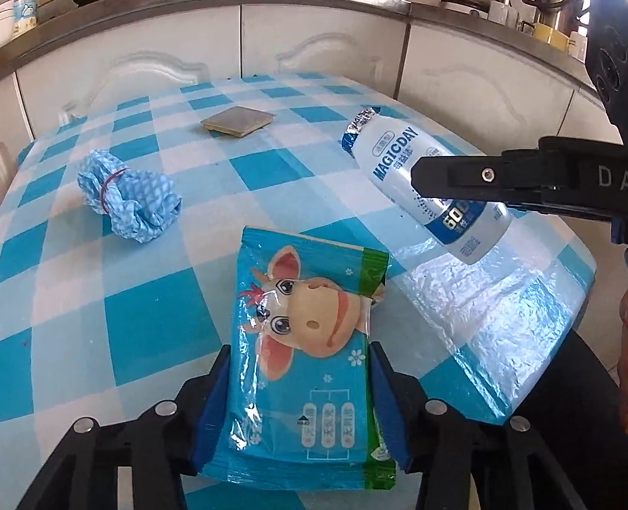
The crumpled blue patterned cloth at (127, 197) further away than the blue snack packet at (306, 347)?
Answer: yes
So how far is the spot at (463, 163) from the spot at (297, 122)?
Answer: Estimated: 25.9 cm.
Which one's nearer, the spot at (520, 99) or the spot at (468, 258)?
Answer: The spot at (468, 258), it seems.
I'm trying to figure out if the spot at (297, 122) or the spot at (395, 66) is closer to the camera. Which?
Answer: Closer: the spot at (297, 122)
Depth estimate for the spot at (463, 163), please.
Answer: The depth is 10.4 cm.
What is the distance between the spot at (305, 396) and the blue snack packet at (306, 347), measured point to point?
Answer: My estimate is 1.9 cm.
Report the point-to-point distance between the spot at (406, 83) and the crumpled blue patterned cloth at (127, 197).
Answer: Around 72.6 cm.
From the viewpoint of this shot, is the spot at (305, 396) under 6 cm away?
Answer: no
